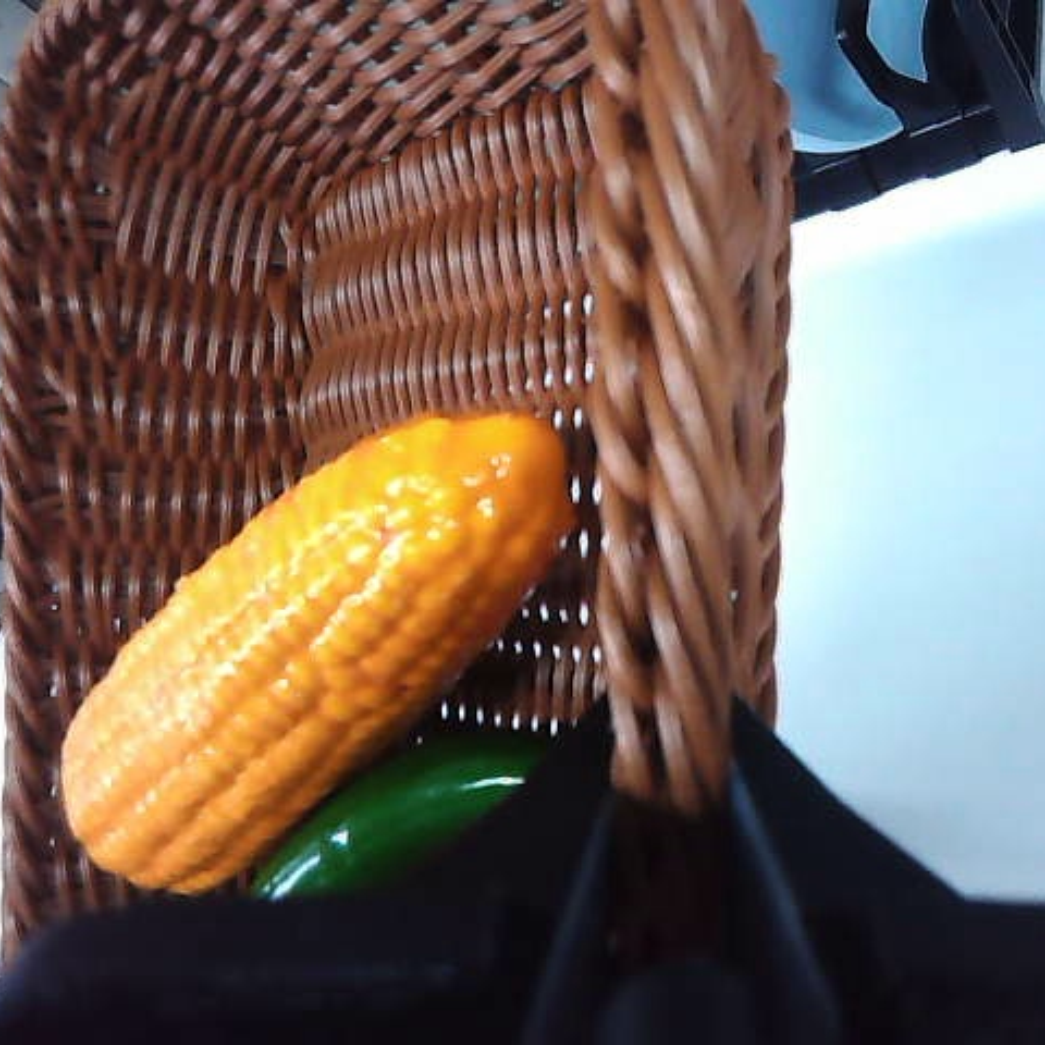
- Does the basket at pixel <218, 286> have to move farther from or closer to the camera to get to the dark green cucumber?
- Closer
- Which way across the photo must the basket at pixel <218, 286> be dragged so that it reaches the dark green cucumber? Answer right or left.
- Right
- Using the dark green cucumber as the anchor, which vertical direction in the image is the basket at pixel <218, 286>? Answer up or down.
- Up
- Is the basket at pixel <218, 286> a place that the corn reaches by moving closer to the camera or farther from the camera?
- Farther
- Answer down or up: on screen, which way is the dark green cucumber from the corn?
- Down
